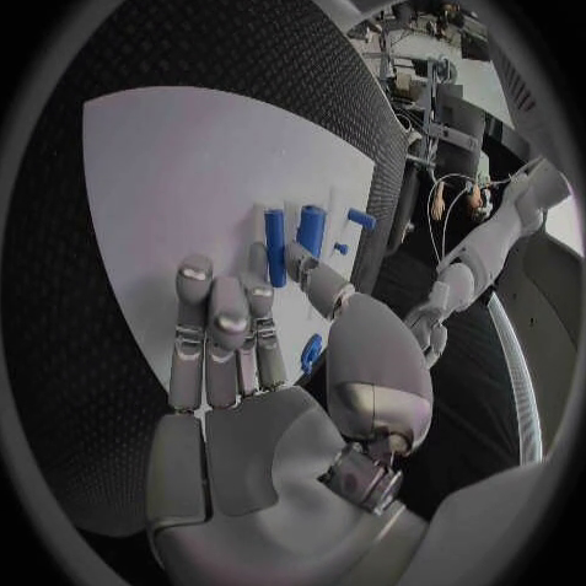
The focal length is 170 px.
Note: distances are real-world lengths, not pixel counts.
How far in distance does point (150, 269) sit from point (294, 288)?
0.528ft

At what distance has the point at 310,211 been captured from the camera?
14.1 centimetres

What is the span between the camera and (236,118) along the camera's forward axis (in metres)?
0.084

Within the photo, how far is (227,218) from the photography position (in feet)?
0.367

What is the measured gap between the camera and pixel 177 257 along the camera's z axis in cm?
9.3

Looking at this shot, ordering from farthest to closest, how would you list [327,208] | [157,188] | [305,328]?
[305,328] > [327,208] > [157,188]

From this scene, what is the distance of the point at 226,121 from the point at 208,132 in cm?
1.5

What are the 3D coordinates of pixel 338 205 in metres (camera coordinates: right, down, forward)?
(0.064, -0.098, 0.214)

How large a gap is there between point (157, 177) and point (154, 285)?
5.5cm

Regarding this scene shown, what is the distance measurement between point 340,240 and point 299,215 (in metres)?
0.112

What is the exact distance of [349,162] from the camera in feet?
0.663

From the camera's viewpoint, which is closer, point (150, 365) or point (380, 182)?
point (150, 365)

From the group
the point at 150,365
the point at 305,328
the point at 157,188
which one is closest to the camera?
the point at 157,188

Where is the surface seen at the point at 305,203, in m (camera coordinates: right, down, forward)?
(0.014, -0.077, 0.167)

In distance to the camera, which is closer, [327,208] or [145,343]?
[145,343]

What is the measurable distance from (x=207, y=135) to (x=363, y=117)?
24.6 centimetres

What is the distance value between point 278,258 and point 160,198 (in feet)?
0.302

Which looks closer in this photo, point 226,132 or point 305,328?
point 226,132

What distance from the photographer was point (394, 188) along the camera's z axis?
468mm

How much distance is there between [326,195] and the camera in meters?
0.189

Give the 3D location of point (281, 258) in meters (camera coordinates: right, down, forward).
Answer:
(-0.009, -0.023, 0.134)

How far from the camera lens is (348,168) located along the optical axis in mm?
204

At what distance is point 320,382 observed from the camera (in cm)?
48.8
